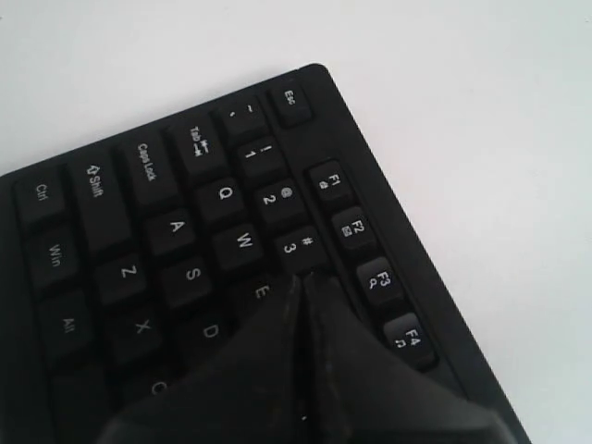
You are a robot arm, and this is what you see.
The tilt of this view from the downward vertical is 20 deg.
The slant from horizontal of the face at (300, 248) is 3 deg.
